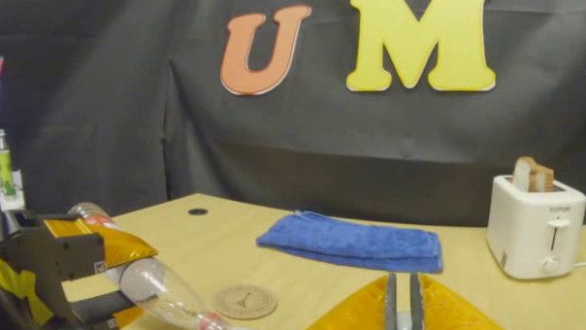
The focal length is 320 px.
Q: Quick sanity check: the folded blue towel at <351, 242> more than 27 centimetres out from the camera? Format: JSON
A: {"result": true}
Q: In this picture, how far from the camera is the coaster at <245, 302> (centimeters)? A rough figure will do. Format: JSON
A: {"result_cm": 42}
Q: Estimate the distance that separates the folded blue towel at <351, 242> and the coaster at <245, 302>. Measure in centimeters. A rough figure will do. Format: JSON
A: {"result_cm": 25}
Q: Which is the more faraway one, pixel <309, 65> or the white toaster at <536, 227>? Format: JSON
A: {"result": "pixel <309, 65>"}
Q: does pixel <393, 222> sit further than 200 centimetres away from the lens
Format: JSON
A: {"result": false}
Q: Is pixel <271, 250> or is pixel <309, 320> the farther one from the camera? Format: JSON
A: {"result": "pixel <271, 250>"}
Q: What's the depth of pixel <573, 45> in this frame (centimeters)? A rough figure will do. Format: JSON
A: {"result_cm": 38}
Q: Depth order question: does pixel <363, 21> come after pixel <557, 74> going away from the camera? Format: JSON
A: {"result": true}
